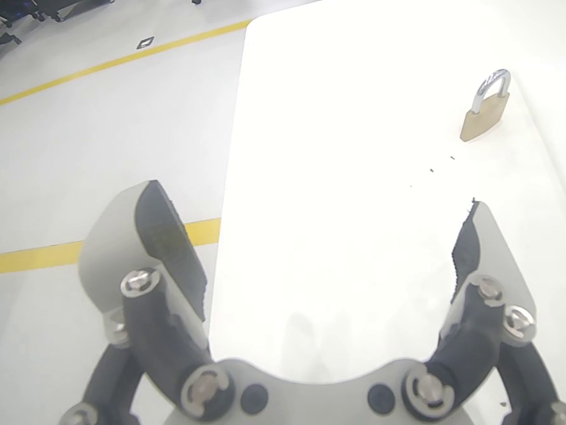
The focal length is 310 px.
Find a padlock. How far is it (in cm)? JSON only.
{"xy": [484, 113], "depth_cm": 26.6}
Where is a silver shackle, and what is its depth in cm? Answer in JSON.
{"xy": [501, 74], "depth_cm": 24.8}
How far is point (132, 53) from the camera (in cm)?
231.9
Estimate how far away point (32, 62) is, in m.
2.85
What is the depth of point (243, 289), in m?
0.26
